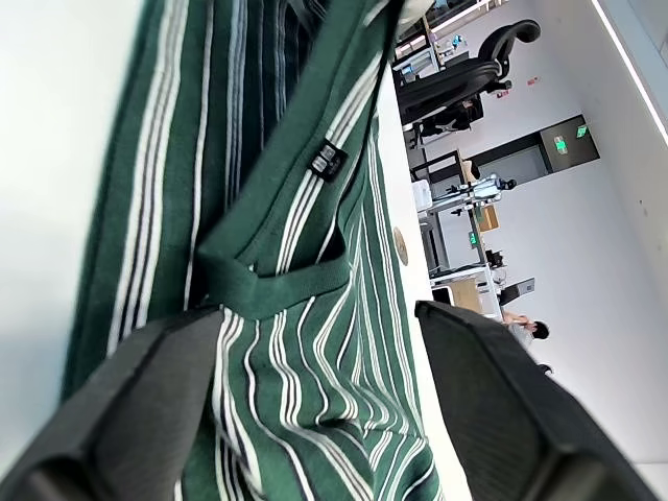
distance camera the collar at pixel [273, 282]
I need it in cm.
13.2 cm.
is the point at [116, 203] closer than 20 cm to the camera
Yes.
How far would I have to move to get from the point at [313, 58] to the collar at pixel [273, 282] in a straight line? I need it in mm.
94 mm.
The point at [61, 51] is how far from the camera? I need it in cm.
10.7 cm.
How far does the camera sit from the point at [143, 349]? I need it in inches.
2.6 in.
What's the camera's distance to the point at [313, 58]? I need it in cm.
13.1 cm.
